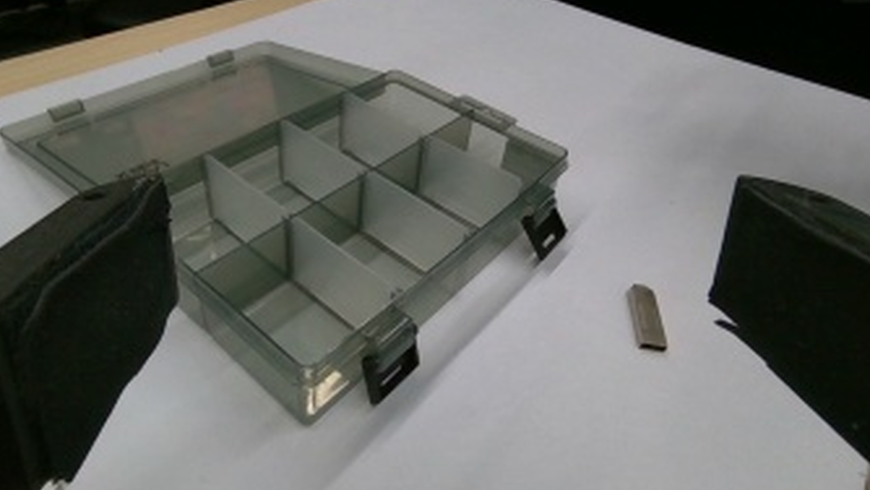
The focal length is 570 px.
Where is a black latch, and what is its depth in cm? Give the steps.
Pixel: (392, 363)
Edge pixels: (367, 383), (415, 339)
Size in the image = sqrt((415 - 367)^2 + (383 - 339)^2) = 65 px
Actual size: about 2.5 cm
Distance = focal length * actual size / size in the image = 570 * 2.5 / 65 = 21.9 cm
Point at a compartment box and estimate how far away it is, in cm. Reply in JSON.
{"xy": [358, 183], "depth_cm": 27.9}
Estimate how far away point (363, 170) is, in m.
0.279
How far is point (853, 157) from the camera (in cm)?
42.6
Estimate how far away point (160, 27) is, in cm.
49.7
